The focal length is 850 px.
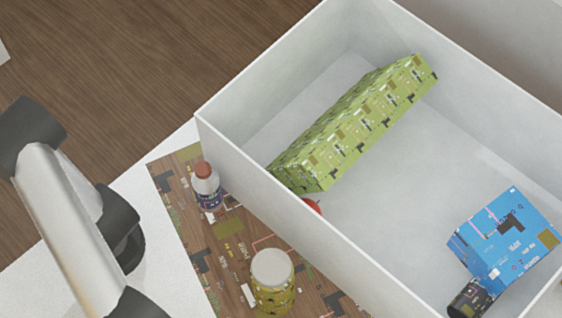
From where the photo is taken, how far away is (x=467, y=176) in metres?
1.574

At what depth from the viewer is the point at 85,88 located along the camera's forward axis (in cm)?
264.3

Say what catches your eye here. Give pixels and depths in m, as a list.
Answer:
- box (503, 240): 1.360 m
- jar (273, 281): 1.335 m
- bottle (207, 187): 1.477 m

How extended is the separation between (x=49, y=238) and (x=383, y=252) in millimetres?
589

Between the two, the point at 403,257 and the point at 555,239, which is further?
the point at 403,257

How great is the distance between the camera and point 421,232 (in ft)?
4.998

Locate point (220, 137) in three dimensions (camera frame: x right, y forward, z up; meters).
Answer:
(-0.098, 1.385, 0.036)

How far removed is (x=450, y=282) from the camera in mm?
1476

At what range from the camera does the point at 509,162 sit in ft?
5.184

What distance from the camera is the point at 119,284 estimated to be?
3.948 feet

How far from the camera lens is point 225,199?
1.572 m

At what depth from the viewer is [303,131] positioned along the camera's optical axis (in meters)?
1.633

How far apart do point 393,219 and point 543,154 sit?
11.20 inches

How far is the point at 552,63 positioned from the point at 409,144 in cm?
30.1

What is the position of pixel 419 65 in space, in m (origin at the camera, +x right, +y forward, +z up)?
(0.238, 1.467, 0.162)

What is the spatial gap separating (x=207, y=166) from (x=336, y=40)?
387 mm
